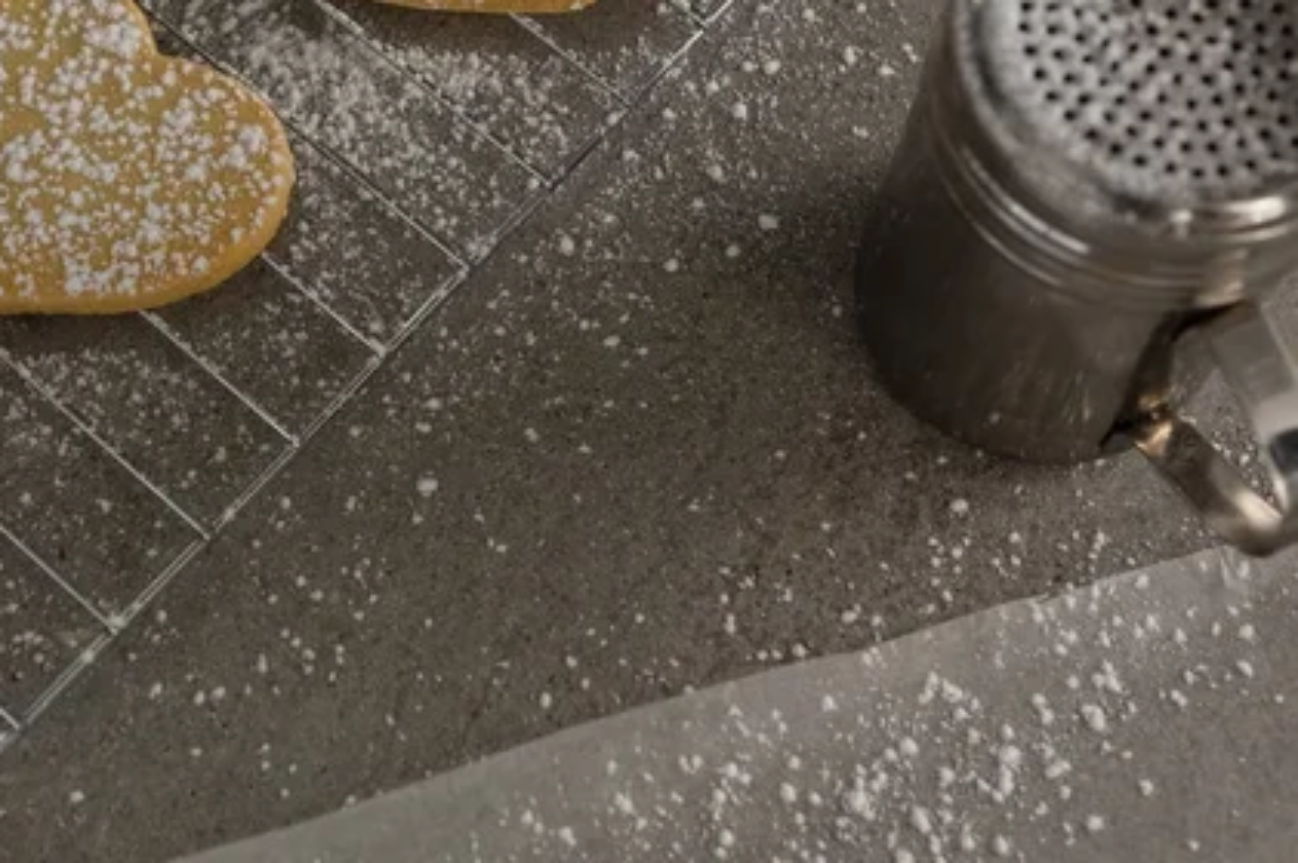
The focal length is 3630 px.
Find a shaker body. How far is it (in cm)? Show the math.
Location: (988, 319)
Opposite edges: (880, 192), (1099, 454)
Apparent size = √((1099 − 880)² + (454 − 192)²) = 341 px
Real size ≈ 5.8 cm
Depth = focal length × real size / apparent size = 3630 × 5.8 / 341 = 61.7 cm
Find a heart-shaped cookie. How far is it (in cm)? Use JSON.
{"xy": [60, 152], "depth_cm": 64.0}
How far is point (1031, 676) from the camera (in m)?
0.629
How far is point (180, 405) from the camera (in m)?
0.638
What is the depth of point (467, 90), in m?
0.667
